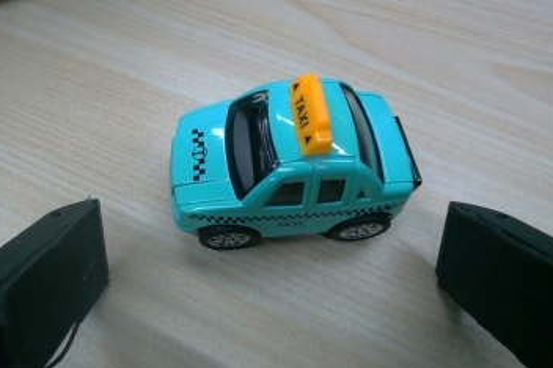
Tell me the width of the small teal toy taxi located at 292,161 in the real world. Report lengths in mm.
39 mm
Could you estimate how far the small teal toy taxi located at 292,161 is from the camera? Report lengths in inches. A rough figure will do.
3 in
